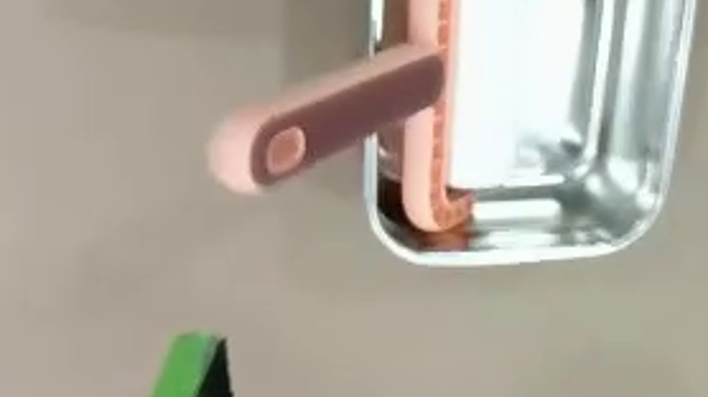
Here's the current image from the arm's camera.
To pick up the pink handle near (278, 138), how wide is it across?
[a] 8.8 centimetres
[b] 1.1 centimetres
[c] 4.4 centimetres
[d] 2.2 centimetres
d

Looking at this photo, what's the depth of the pink handle near (278, 138)?
[a] 24.5 centimetres
[b] 53.9 centimetres
a

